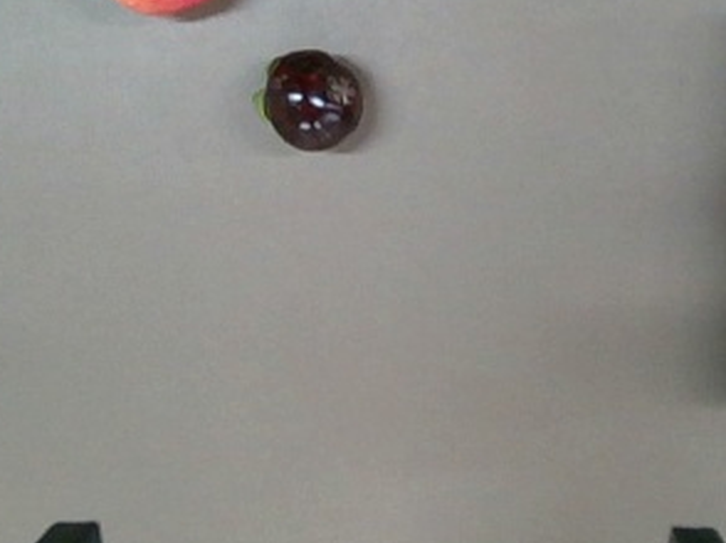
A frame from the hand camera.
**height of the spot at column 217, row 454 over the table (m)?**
0.00

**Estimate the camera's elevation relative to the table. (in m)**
0.61

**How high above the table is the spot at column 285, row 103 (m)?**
0.05

